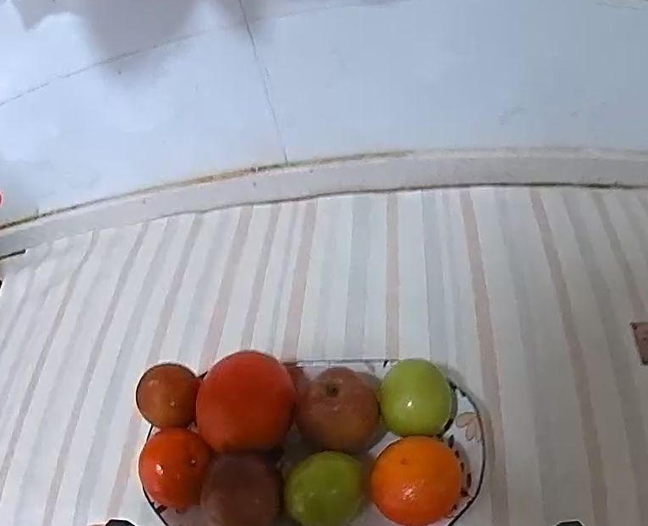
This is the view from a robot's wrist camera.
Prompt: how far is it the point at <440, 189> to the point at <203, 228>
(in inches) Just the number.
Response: 11.2

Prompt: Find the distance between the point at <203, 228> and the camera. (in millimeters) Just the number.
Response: 630

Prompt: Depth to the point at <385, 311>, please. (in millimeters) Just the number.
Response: 490

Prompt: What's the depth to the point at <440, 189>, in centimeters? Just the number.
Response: 59.9

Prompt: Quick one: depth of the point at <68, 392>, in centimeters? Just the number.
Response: 49.7

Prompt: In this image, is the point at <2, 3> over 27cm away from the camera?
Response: yes

